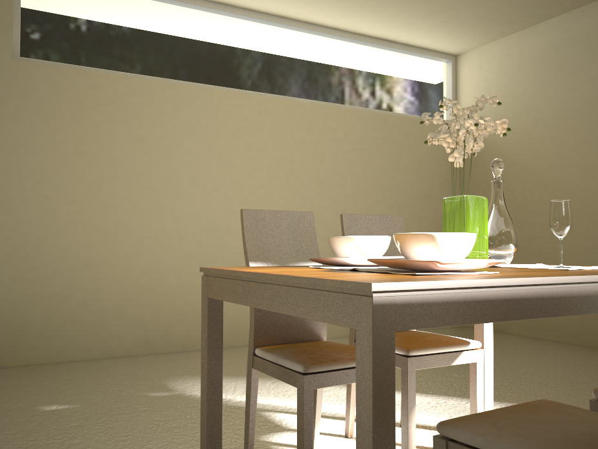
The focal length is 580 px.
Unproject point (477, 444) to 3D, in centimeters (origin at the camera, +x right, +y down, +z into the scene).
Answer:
(37, 46, 120)

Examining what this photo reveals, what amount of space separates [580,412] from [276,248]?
1.32 metres

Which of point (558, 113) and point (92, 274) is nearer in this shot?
point (92, 274)

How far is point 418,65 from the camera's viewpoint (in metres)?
6.21

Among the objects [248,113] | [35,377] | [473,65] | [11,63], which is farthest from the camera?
[473,65]

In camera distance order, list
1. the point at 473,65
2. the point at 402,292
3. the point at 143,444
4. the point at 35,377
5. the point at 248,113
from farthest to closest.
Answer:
the point at 473,65 > the point at 248,113 > the point at 35,377 > the point at 143,444 > the point at 402,292

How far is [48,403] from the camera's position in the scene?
3.13 metres

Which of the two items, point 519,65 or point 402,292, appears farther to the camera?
point 519,65

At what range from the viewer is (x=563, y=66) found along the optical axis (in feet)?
17.4

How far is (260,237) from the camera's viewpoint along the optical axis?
2349 millimetres

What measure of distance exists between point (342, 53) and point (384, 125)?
824 millimetres

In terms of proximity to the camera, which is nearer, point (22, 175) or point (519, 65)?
point (22, 175)

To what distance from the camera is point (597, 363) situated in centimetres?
434

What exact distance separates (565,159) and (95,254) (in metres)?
4.15

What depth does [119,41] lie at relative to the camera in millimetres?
4617

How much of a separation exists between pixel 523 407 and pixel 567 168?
4401 millimetres

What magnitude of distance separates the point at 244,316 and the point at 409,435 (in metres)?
2.90

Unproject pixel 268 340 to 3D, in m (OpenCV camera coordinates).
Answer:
(-0.12, 0.46, 2.27)

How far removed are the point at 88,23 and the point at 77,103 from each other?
685mm

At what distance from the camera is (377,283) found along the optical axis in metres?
1.18

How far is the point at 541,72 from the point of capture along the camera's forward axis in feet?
18.0

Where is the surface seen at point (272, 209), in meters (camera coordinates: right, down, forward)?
(-0.24, -0.14, 5.14)

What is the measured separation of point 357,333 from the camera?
1.22m
